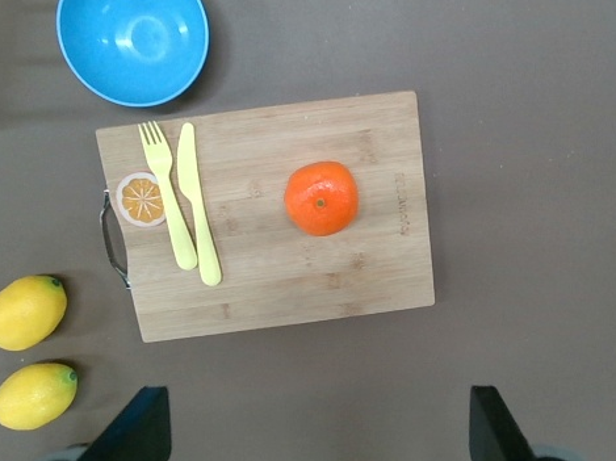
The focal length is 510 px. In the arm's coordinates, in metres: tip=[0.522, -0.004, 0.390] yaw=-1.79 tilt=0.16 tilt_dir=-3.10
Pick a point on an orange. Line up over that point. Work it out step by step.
Orange: pixel (321, 192)
Going straight down, the gripper lands at: (328, 190)
Offset right in the picture ≈ -0.007 m
Offset up in the picture ≈ -0.002 m
Picture right, in the arm's axes = (cos(yaw), sin(yaw)) = (cos(-1.79), sin(-1.79)) = (-0.217, -0.976)
Picture up, in the arm's axes = (-sin(yaw), cos(yaw)) = (0.976, -0.217)
Move = offset right · picture right + offset up · picture up = -0.007 · (-0.217, -0.976) + (-0.002) · (0.976, -0.217) = (0.000, 0.007) m
Target = tip + move = (0.522, -0.004) + (0.000, 0.007) = (0.522, 0.003) m
Length of the move = √(0.000² + 0.007²) = 0.007 m
Already lined up (within 0.02 m)? 0.007 < 0.02, so yes
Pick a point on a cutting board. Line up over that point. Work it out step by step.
Cutting board: pixel (286, 277)
Going straight down, the gripper lands at: (328, 190)
Offset right in the picture ≈ -0.048 m
Offset up in the picture ≈ -0.106 m
Picture right, in the arm's axes = (cos(yaw), sin(yaw)) = (cos(-1.79), sin(-1.79)) = (-0.217, -0.976)
Picture up, in the arm's axes = (-sin(yaw), cos(yaw)) = (0.976, -0.217)
Move = offset right · picture right + offset up · picture up = -0.048 · (-0.217, -0.976) + (-0.106) · (0.976, -0.217) = (-0.093, 0.070) m
Target = tip + move = (0.522, -0.004) + (-0.093, 0.070) = (0.429, 0.066) m
Length of the move = √((-0.093)² + 0.070²) = 0.116 m
Already lined up (within 0.02 m)? 0.116 ≥ 0.02, so no
